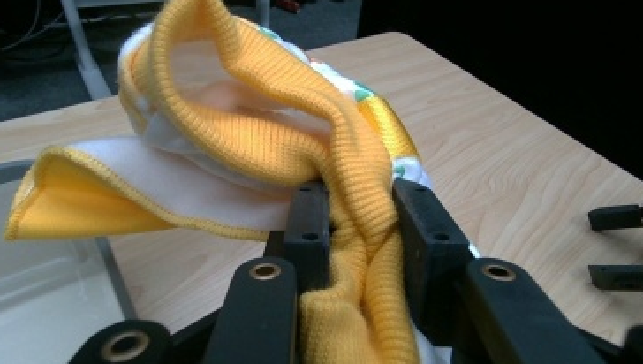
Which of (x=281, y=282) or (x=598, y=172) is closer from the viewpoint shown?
(x=281, y=282)

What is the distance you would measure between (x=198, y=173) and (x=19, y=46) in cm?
192.3

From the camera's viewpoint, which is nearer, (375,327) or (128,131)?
(375,327)

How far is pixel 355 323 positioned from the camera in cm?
7.5

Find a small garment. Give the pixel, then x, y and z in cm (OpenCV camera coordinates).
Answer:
(248, 128), at (-2.1, -1.5, 10.9)

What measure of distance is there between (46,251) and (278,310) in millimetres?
264

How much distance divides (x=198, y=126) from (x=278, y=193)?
37 mm

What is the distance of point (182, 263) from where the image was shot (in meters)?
0.29

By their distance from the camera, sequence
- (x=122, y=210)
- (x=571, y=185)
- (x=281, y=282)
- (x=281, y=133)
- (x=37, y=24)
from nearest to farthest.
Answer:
(x=281, y=282) → (x=281, y=133) → (x=122, y=210) → (x=571, y=185) → (x=37, y=24)

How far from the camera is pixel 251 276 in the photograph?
70 mm

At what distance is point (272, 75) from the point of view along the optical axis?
105mm

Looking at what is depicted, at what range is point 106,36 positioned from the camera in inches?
65.88

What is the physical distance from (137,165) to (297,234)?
6.5cm

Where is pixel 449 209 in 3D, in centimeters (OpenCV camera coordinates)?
(12.3, 2.6, 36.7)

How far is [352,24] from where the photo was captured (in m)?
2.24

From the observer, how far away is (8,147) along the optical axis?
0.34 m

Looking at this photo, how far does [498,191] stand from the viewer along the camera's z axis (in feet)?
1.29

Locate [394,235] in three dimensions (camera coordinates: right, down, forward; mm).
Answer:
(18, 13, 95)
